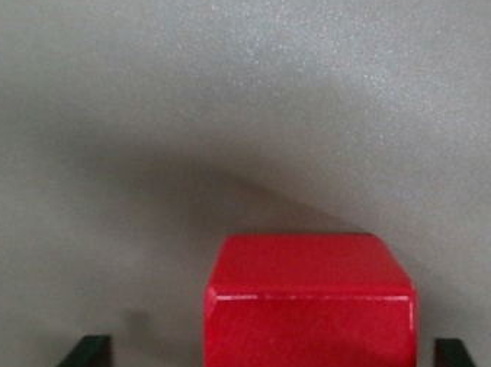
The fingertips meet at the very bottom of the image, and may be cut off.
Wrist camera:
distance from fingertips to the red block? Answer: ~45 mm
